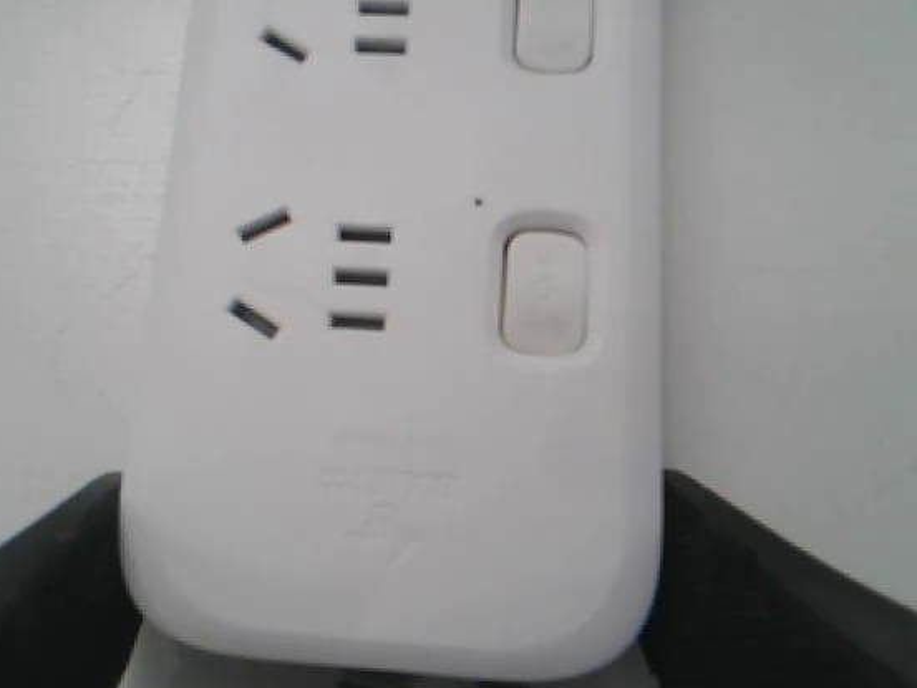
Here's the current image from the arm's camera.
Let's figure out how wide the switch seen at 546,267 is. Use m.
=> 0.011 m
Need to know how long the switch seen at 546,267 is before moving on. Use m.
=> 0.017 m
